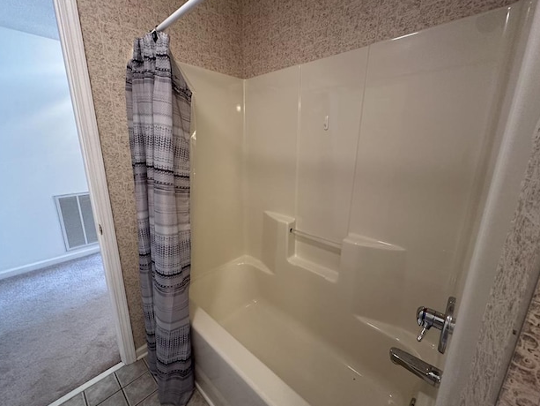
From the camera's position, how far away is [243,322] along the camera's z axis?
5.01 feet

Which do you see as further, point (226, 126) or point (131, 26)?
point (226, 126)

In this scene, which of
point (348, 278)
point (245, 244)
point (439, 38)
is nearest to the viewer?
point (439, 38)

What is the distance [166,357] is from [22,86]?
2.76 m

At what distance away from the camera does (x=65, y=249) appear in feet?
7.69

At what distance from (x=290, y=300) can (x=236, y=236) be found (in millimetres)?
642

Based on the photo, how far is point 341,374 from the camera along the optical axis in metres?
1.18

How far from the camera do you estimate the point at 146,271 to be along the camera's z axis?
108 centimetres

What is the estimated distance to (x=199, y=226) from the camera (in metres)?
1.48

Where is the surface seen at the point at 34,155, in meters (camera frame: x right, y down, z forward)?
(-2.37, -0.48, 2.03)

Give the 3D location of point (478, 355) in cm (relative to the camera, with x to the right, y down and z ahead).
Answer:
(25, 18, 25)

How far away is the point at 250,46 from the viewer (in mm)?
1463

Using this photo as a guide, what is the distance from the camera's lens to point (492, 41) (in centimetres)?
74

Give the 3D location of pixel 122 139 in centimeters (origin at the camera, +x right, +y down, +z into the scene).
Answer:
(-77, -33, 105)

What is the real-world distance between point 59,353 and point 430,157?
2.44 meters

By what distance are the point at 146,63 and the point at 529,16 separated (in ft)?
4.49

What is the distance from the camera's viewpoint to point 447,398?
32 cm

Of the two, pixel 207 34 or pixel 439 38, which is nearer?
pixel 439 38

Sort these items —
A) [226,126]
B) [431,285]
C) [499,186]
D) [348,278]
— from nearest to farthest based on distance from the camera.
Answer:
1. [499,186]
2. [431,285]
3. [348,278]
4. [226,126]

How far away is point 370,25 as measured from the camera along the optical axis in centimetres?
98

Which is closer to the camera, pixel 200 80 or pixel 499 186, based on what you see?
pixel 499 186

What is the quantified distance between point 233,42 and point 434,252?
1.77 meters

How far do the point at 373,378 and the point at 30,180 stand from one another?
3309 millimetres
